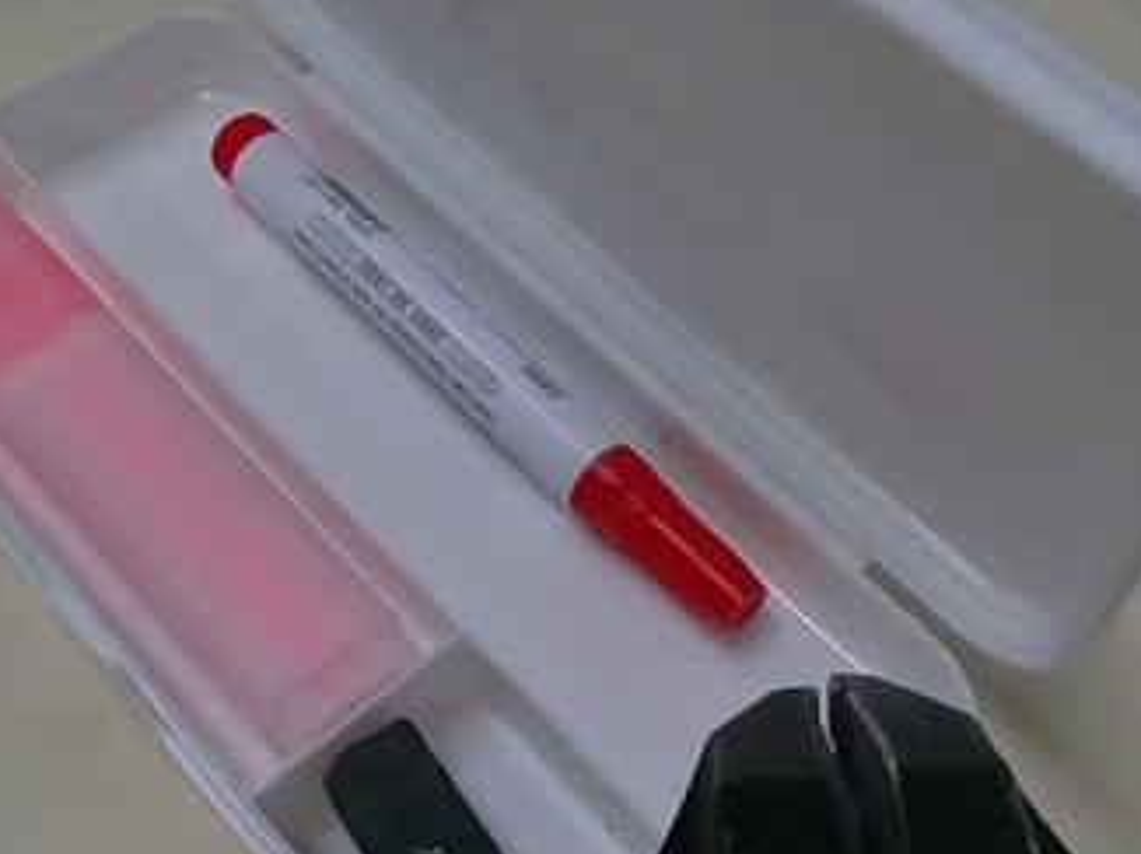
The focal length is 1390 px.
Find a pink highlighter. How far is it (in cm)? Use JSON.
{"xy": [211, 575], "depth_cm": 20.3}
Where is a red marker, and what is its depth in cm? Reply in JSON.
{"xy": [523, 407], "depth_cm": 21.7}
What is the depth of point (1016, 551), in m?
0.197
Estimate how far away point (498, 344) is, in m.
0.222
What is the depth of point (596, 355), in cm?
22.0
